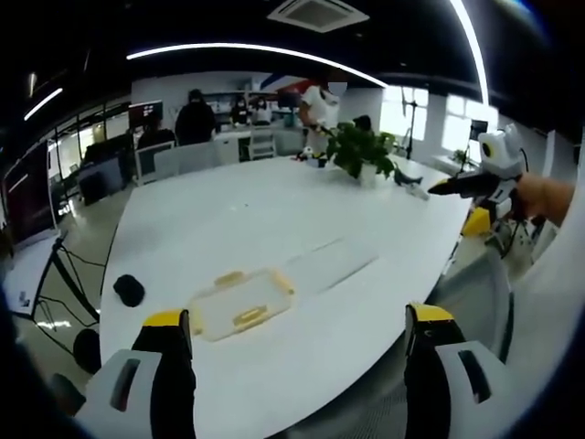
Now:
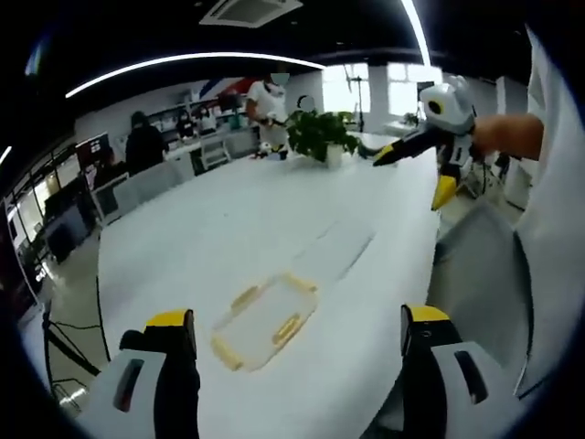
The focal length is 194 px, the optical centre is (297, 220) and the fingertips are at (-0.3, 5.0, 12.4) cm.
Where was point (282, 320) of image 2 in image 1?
[249, 308]
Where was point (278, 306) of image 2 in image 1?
[253, 295]
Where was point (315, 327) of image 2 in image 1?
[281, 325]
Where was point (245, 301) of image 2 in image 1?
[229, 282]
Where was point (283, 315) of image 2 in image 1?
[255, 305]
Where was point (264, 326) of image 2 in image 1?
[235, 307]
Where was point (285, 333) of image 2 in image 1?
[248, 319]
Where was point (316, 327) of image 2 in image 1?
[282, 325]
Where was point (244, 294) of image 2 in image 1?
[228, 275]
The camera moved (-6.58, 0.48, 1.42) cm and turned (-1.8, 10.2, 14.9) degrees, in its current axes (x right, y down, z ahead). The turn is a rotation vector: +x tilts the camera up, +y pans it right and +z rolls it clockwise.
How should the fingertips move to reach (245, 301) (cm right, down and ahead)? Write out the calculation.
Same point in image 1: (229, 282)
Lens distortion: small
Without the rotation = (229, 282) rotated by (1.8, -10.2, -14.9) degrees = (208, 301)
Disparity in x = 208 - 245 = -37 px
Pixels from centre = 208 - 297 = -89 px
Depth = (focal length · move right - pixels from centre · move ahead) / disparity = (194 · (-6.58) - (-89) · 1.42) / (-37) = (-1276.52 - (-126.38)) / (-37) = -1150.14 / (-37) = 31.1 cm
Right of the camera ≈ -9.1 cm
Down from the camera ≈ 14.2 cm
From the fingertips = (right, down, depth) - fingertips = (-9.1, 14.2, 31.1) - (-0.3, 5.0, 12.4) = (-8.8, 9.2, 18.7) cm
Would closing now pinch that exact spot? no
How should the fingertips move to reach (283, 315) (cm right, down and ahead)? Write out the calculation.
Same point in image 1: (255, 305)
Lens distortion: small
Without the rotation = (255, 305) rotated by (1.8, -10.2, -14.9) degrees = (242, 314)
Disparity in x = 242 - 283 = -41 px
Pixels from centre = 242 - 297 = -55 px
Depth = (focal length · move right - pixels from centre · move ahead) / disparity = (194 · (-6.58) - (-55) · 1.42) / (-41) = (-1276.52 - (-78.1)) / (-41) = -1198.42 / (-41) = 29.2 cm
Right of the camera ≈ -2.2 cm
Down from the camera ≈ 15.7 cm
From the fingertips = (right, down, depth) - fingertips = (-2.2, 15.7, 29.2) - (-0.3, 5.0, 12.4) = (-1.9, 10.7, 16.8) cm
Would closing now pinch that exact spot? no
